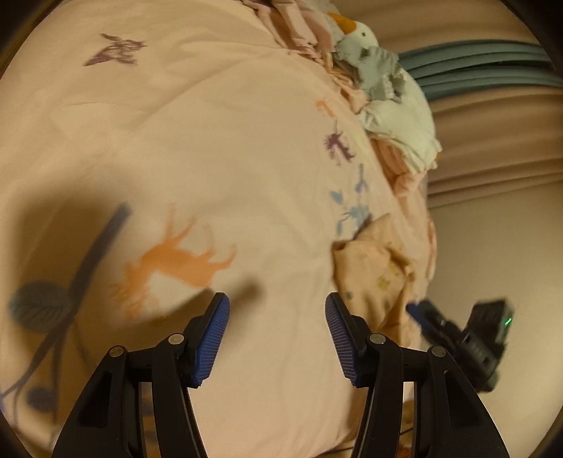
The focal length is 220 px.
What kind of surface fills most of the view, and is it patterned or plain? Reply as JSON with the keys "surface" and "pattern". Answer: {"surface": "fabric-covered bed", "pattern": "patterned"}
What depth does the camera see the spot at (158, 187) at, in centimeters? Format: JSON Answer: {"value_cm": 10.9}
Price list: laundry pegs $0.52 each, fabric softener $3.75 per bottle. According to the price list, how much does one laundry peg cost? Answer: One laundry peg costs $0.52.
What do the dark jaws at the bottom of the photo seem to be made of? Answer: Black plastic or coated metal
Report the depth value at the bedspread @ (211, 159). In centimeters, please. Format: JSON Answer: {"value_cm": 14.2}
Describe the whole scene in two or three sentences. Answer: A wide-angle view looks over a pale peach sheet printed with animals and leafy branches, with bunched-up fabric toward the far end and right side. Black gripper parts reach in from the bottom, and another dark device with a small green light is at the right. Beige and teal folds hang in the upper right next to a plain wall.
